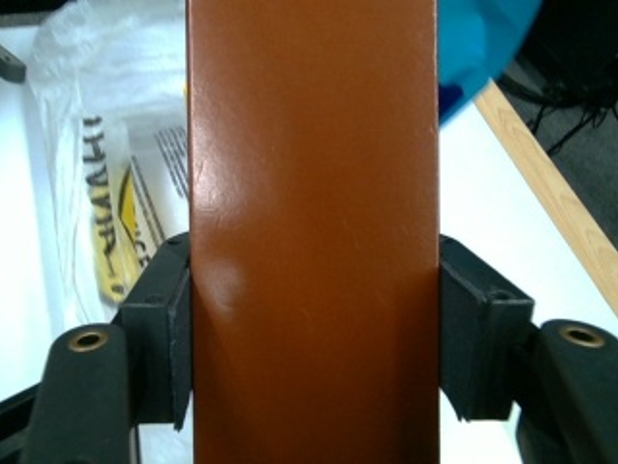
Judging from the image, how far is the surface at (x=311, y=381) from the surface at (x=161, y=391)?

Looks like 2.9 centimeters.

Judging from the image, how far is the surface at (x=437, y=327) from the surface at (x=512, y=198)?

Looks like 38.0 centimeters.

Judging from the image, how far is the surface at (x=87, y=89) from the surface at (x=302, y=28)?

Looks like 31.2 centimeters.

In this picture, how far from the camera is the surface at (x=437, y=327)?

Maybe 8.4 centimeters.

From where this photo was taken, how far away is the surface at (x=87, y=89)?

32.5 centimeters from the camera.

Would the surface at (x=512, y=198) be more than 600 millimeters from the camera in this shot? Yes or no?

no

